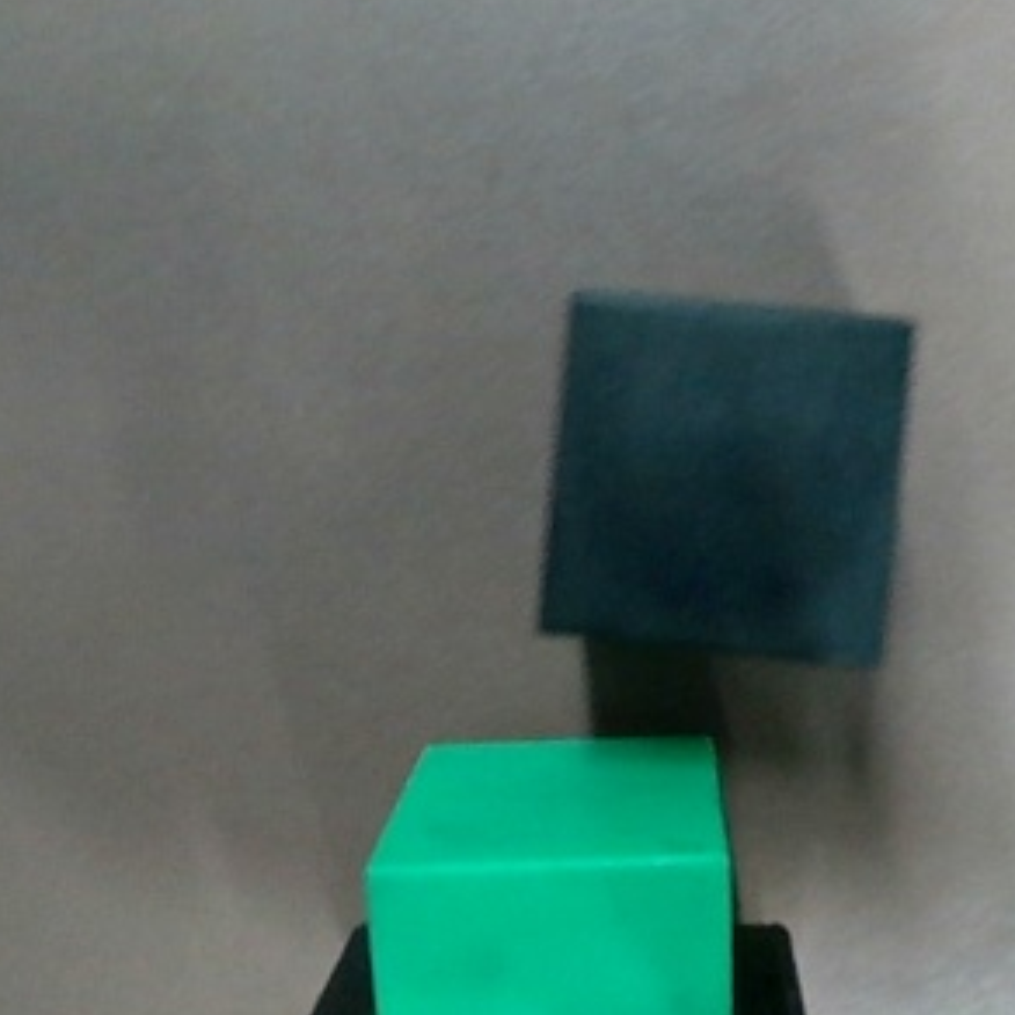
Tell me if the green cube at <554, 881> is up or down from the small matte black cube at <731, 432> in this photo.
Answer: down
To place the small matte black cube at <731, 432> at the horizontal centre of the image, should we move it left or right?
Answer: left
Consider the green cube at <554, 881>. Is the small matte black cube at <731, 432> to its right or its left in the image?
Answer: right
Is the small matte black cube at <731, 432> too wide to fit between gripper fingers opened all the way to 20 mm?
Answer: yes
